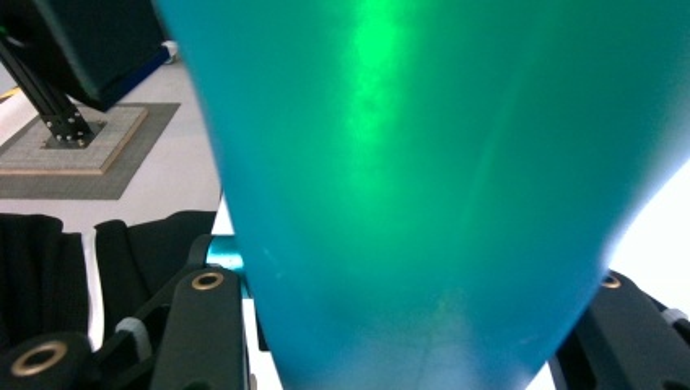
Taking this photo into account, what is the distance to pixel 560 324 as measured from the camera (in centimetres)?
6.3

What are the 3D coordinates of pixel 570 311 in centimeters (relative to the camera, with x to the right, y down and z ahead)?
(3.9, 2.0, 6.1)

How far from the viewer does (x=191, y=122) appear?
67.40 inches

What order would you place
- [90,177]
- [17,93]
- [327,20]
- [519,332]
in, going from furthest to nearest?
[17,93] → [90,177] → [519,332] → [327,20]

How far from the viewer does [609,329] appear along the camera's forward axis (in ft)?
0.21

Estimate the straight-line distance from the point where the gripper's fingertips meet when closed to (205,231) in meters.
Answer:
0.29

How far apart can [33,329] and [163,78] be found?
2.14 metres

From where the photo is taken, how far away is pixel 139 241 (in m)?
0.35

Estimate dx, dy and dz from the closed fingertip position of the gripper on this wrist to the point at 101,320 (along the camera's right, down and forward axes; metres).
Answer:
(-0.202, 0.094, 0.167)

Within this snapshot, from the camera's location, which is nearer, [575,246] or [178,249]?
[575,246]

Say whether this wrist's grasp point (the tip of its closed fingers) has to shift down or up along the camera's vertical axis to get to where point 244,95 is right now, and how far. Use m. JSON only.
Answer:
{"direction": "up", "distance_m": 0.018}

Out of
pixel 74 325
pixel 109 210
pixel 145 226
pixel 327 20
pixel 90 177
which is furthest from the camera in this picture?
pixel 90 177

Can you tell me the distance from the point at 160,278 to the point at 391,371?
0.31 m

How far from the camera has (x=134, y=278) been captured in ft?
1.03

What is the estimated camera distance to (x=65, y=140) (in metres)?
1.59

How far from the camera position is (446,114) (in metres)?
0.04

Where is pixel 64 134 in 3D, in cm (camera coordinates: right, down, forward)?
(-125.6, -27.1, 157.3)

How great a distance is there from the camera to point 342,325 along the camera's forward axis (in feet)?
0.20

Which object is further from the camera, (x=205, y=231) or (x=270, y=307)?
(x=205, y=231)

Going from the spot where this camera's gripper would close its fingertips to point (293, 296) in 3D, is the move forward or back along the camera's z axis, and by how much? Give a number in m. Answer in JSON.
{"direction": "back", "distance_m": 0.051}

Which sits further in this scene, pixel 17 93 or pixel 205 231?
pixel 17 93

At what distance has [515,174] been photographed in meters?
0.04

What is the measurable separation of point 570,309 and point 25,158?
2.03 meters

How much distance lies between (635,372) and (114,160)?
5.917 ft

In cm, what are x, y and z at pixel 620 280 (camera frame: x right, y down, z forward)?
(6.0, 1.9, 7.6)

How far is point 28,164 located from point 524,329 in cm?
197.5

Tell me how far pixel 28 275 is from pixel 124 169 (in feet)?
4.52
